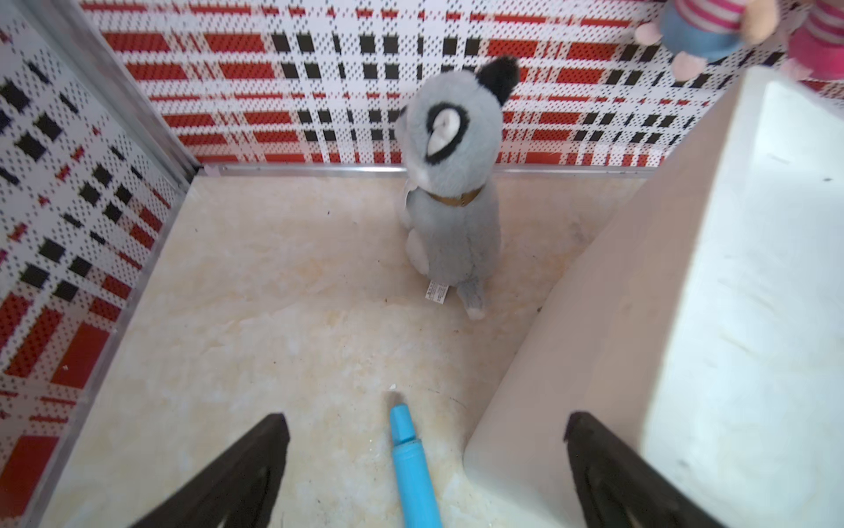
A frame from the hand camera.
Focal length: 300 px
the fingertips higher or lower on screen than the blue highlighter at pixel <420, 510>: Higher
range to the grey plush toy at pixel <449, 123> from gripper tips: 21.8 cm
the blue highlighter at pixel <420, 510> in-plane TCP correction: Left: 0.6 cm, then down: 22.0 cm
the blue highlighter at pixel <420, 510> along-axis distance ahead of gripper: 8.1 cm
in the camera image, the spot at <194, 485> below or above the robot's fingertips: Below
